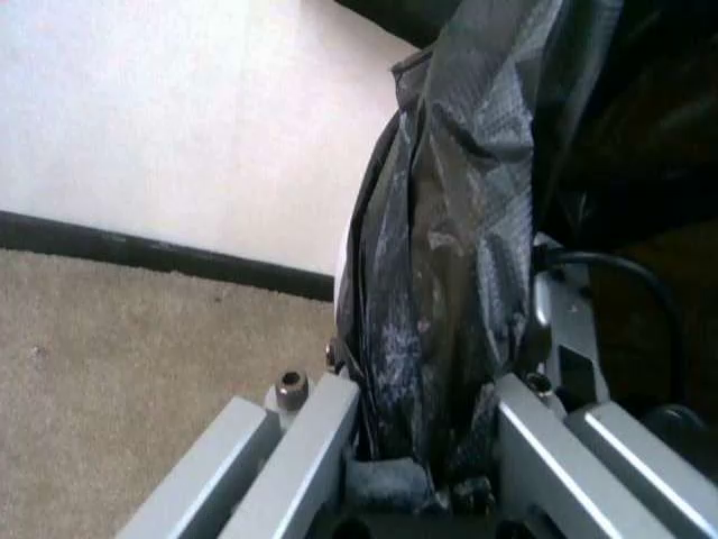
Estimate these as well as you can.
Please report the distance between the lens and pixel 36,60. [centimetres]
39.9 centimetres.
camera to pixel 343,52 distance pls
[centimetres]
42.5 centimetres.
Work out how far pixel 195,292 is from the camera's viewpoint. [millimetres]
621 millimetres.
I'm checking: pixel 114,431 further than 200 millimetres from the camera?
Yes.
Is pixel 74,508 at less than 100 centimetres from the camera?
Yes.
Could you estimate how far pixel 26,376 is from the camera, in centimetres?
47.6 centimetres.
